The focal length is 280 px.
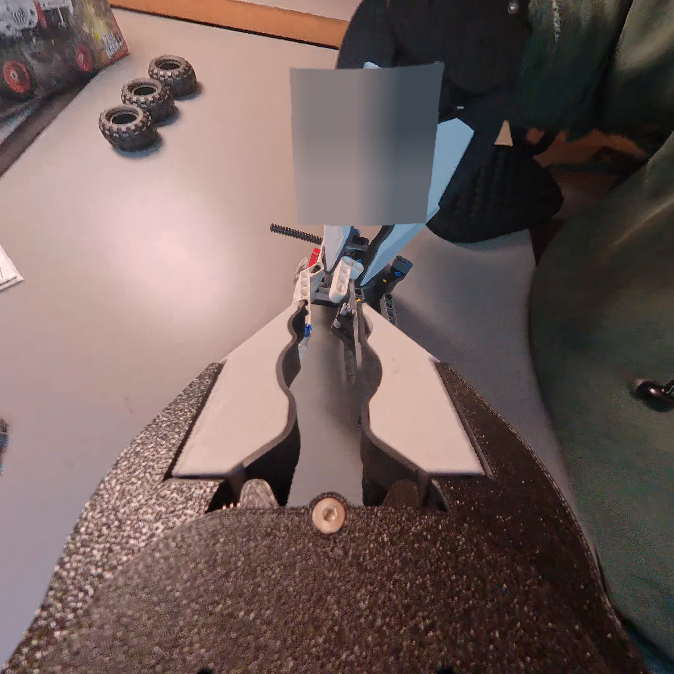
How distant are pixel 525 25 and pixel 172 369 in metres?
0.304

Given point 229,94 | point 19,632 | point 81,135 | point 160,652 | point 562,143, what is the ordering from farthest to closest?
point 562,143 → point 229,94 → point 81,135 → point 19,632 → point 160,652

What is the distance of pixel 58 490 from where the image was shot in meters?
0.192

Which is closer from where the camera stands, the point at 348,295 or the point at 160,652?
the point at 160,652

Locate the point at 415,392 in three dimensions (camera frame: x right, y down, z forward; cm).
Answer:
(2.3, 1.7, 8.5)

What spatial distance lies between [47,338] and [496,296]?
16.03 inches

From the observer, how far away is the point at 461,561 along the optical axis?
0.152 ft

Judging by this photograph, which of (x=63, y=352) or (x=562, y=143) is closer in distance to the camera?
(x=63, y=352)

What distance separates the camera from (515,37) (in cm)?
13.9

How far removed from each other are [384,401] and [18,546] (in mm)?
261

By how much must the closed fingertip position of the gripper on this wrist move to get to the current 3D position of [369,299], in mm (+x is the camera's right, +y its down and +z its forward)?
(24, -13, 57)

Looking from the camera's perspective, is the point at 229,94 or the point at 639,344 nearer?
the point at 639,344

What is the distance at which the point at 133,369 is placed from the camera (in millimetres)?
229

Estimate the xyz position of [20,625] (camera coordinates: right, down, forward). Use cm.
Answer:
(-18.4, 16.7, 16.4)

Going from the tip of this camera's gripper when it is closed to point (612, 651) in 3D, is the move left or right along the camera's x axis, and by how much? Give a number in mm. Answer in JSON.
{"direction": "right", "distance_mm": 40}

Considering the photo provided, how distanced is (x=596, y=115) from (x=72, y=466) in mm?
569

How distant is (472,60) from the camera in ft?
0.456

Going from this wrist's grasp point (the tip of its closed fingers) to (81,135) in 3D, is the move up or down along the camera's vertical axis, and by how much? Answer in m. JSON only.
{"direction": "up", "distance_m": 0.223}

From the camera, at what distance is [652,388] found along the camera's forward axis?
16.8 centimetres

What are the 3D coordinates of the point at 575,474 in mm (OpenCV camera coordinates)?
(174, 100, 206)

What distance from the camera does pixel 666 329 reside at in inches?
6.74

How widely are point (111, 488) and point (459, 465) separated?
0.076 m

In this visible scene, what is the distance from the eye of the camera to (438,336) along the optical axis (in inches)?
10.40

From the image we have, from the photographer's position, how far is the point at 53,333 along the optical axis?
23.5 centimetres

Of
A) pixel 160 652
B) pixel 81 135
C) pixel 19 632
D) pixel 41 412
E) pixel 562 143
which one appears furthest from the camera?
pixel 562 143

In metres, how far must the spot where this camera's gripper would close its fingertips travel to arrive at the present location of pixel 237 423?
0.090

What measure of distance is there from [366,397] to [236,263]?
7.10 inches
